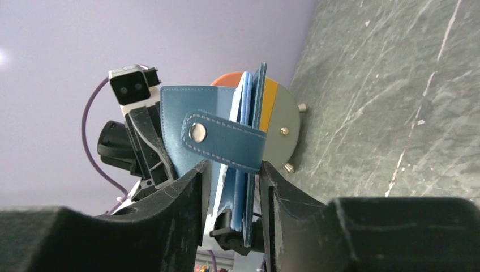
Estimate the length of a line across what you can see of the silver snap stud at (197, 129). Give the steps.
Real size ≈ 1.0 cm
Opposite edges: (197, 123), (197, 142)
Apparent size = 142 − 123 = 19 px
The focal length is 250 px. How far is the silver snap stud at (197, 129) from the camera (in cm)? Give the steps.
Depth = focal length × real size ÷ apparent size = 250 × 1.0 ÷ 19 = 13.2 cm
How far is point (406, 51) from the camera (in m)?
0.347
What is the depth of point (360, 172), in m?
0.370
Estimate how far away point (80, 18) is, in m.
0.678
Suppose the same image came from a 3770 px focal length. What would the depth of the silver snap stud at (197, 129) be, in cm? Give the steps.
Depth = focal length × real size ÷ apparent size = 3770 × 1.0 ÷ 19 = 198.4 cm
